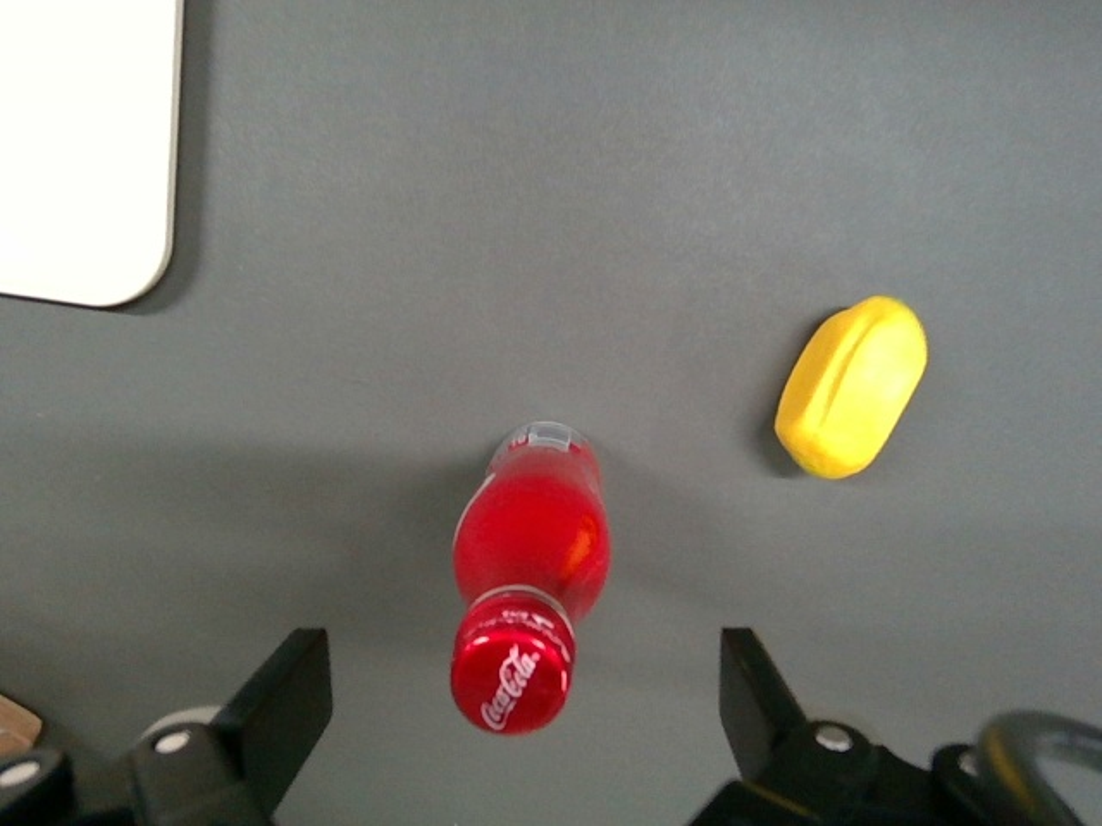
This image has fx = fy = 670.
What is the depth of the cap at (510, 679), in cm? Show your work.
True size ~ 3.1 cm
Edge pixels: (502, 732), (524, 589)
Apparent size = sqrt((524 - 502)**2 + (732 - 589)**2) = 145 px
Distance from the camera = focal length * true size / apparent size = 670 * 3.1 / 145 = 14.3 cm
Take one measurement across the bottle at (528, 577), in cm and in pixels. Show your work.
True size ~ 4.5 cm
Edge pixels: (457, 576), (604, 580)
Apparent size = sqrt((604 - 457)**2 + (580 - 576)**2) = 147 px
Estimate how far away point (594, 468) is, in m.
0.300
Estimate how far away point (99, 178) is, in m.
0.298
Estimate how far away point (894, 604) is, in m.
0.336
